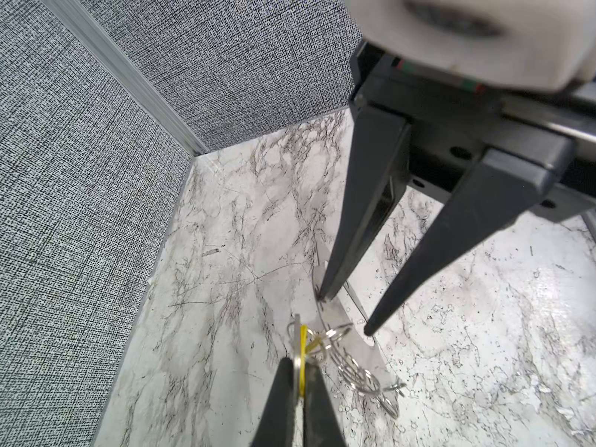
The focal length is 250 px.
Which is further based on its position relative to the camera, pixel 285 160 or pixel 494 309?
pixel 285 160

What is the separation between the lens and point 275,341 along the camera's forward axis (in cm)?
36.3

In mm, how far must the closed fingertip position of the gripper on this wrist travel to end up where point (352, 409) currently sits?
256

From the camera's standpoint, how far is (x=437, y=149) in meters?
0.098

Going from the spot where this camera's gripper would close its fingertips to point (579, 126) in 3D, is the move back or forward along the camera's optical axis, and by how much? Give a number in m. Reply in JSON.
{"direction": "back", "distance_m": 0.019}

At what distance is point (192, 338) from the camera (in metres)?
0.424

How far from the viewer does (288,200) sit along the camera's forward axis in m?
0.486

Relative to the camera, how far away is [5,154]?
0.396 metres

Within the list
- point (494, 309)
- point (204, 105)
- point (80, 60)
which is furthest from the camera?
point (204, 105)

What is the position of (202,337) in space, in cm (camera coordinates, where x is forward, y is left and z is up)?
(41.6, 16.1, -18.1)

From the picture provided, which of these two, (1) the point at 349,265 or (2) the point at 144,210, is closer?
(1) the point at 349,265

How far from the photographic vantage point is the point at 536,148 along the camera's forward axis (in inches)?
2.91

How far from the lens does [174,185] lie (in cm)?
67.4

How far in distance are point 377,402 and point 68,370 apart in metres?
0.510

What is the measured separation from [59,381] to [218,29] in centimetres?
66.4

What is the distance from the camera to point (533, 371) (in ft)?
0.808

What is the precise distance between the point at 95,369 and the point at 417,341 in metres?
0.557

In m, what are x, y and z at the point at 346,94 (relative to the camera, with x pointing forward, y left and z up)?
(0.600, -0.116, 0.286)

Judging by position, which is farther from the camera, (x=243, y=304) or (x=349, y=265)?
(x=243, y=304)

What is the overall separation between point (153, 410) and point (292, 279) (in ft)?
0.973

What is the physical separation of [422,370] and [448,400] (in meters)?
0.033

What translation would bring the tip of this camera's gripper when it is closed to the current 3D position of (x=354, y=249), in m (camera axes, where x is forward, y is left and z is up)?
(0.020, -0.027, 0.042)

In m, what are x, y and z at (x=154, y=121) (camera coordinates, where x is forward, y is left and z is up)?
(0.651, 0.372, 0.245)

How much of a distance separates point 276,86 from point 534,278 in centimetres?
57.2

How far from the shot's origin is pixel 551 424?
8.86 inches

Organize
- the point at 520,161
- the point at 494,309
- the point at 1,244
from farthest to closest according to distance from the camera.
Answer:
1. the point at 1,244
2. the point at 494,309
3. the point at 520,161

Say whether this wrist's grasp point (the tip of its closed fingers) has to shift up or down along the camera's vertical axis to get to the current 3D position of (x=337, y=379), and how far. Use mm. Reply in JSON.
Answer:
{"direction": "down", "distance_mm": 129}
